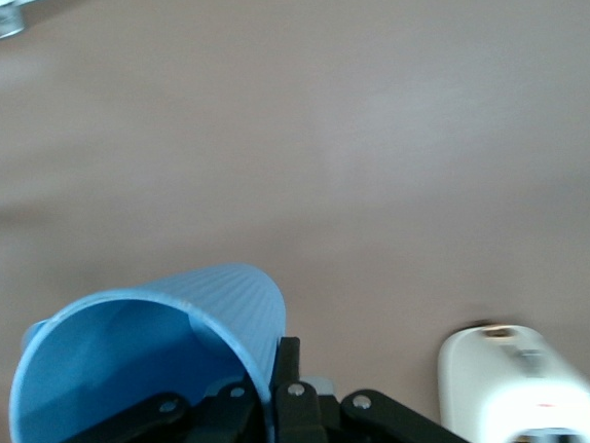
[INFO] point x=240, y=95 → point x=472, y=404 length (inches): 19.7
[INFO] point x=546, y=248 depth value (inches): 21.4
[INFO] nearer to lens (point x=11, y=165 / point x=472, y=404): point x=472, y=404
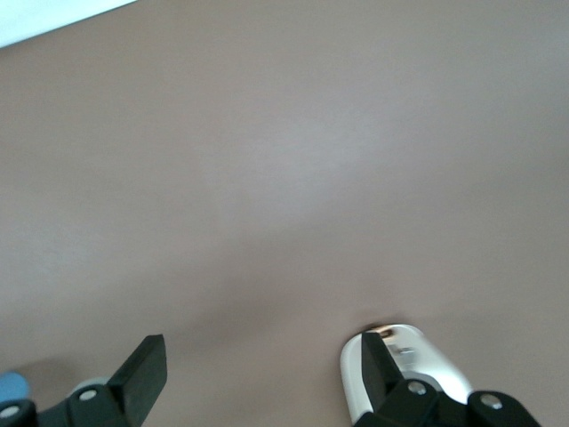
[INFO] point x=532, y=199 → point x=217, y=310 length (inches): 21.4
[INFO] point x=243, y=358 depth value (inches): 22.1
